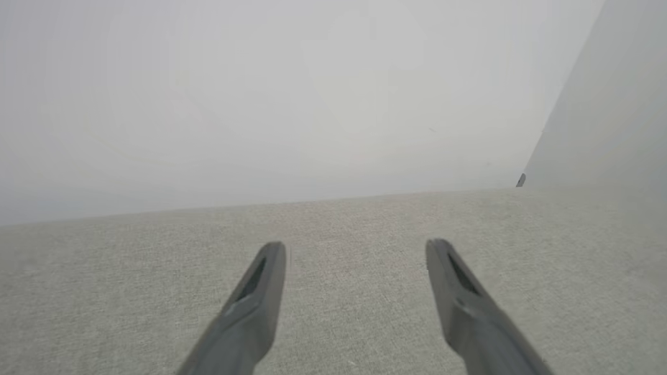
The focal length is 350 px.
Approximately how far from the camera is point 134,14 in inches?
13.98

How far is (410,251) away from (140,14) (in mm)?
346

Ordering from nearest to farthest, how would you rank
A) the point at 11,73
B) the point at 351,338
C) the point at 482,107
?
the point at 351,338 → the point at 11,73 → the point at 482,107

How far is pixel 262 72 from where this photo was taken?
0.428 meters

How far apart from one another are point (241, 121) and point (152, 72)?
0.350 feet

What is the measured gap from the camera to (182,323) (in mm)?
212

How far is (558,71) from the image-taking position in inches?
24.03

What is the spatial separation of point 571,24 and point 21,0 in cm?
73.2

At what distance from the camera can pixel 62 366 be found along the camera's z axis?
18.4cm

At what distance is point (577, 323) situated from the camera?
0.240m

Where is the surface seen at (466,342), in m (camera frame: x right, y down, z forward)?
(0.028, 0.033, 0.072)

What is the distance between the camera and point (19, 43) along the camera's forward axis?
33.6 centimetres

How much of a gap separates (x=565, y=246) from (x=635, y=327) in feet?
0.320

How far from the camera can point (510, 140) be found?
2.139 feet

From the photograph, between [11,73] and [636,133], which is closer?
[11,73]

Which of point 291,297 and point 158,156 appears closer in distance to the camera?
point 291,297

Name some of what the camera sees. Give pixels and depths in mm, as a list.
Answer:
- pale wall (258, 78): 430 mm

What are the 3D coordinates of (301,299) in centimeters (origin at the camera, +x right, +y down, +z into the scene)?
(-2.2, 7.4, 23.5)
